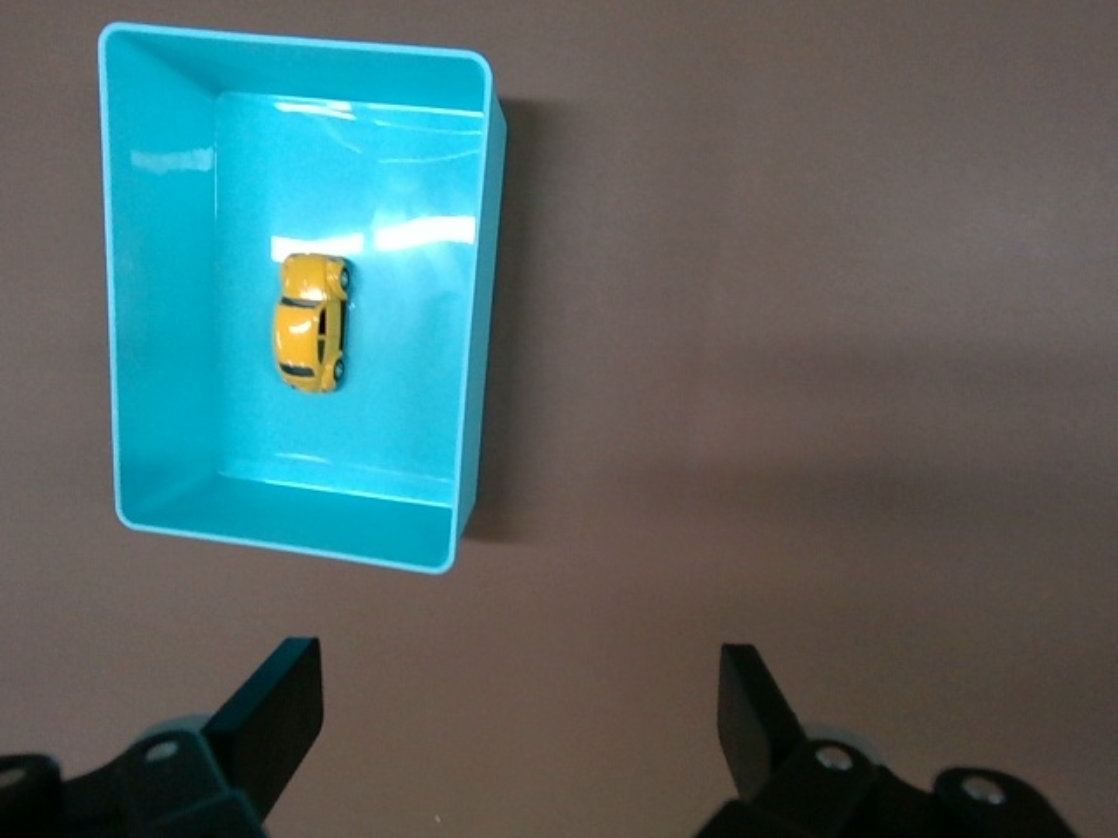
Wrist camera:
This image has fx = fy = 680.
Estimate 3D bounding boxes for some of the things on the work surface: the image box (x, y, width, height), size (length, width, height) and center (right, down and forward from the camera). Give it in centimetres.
1. blue plastic bin: [100, 24, 405, 549]; [32.3, 24.4, 9.1]; [-16.7, -7.6, 47.5] cm

